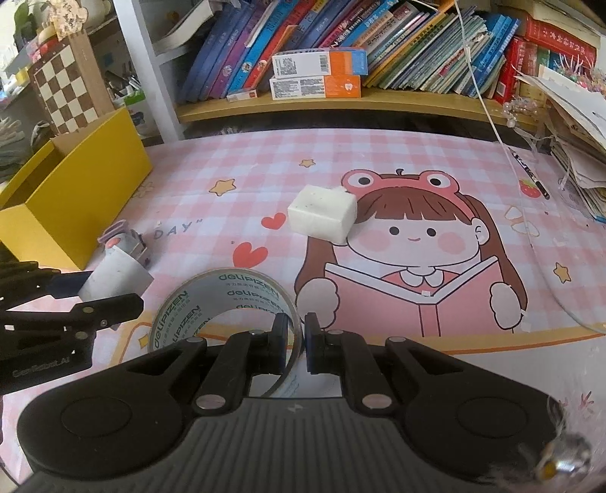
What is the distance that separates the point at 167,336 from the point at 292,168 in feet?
0.879

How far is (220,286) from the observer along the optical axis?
15.1 centimetres

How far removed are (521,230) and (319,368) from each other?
0.283 metres

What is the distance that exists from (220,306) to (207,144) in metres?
0.364

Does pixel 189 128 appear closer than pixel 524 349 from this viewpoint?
No

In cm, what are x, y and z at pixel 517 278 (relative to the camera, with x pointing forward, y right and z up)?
(19.8, 20.6, -2.4)

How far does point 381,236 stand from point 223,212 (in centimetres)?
17.2

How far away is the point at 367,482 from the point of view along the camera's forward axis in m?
0.034

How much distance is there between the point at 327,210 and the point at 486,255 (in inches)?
6.22

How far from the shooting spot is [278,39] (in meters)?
0.385

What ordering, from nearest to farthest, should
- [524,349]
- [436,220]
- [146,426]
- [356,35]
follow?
[146,426]
[524,349]
[436,220]
[356,35]

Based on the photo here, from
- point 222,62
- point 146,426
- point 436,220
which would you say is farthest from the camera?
point 222,62

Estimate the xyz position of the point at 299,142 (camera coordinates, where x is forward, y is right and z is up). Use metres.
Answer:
(0.394, 0.010, 0.161)

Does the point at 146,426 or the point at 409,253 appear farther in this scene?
the point at 409,253

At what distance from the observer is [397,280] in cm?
22.0

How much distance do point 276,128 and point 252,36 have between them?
0.627ft

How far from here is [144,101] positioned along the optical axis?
18.87 inches

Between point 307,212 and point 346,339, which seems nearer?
point 346,339

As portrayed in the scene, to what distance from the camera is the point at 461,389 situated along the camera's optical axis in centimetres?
5.4

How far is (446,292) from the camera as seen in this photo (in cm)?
20.5

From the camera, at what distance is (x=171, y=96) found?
18.01 inches

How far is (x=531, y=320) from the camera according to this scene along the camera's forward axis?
0.169m

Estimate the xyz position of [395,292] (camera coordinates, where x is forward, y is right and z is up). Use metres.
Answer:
(0.213, 0.082, -0.032)
